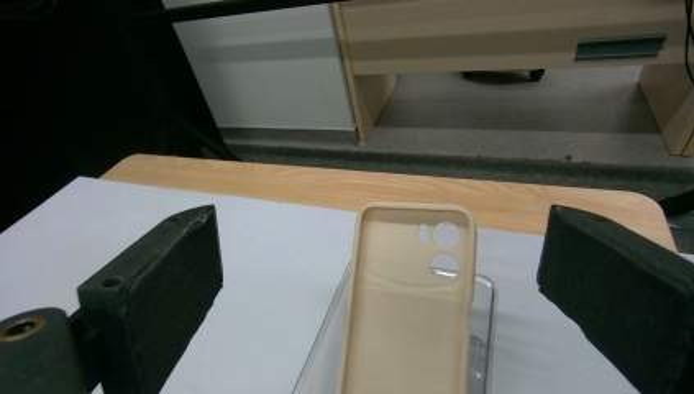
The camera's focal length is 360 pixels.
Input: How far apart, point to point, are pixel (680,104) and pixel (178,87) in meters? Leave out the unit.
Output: 1.87
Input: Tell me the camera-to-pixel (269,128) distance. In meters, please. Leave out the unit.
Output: 1.80
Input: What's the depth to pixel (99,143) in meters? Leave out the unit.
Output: 1.33
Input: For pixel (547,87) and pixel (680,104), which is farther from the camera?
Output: pixel (547,87)
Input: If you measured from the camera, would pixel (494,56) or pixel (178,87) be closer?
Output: pixel (494,56)
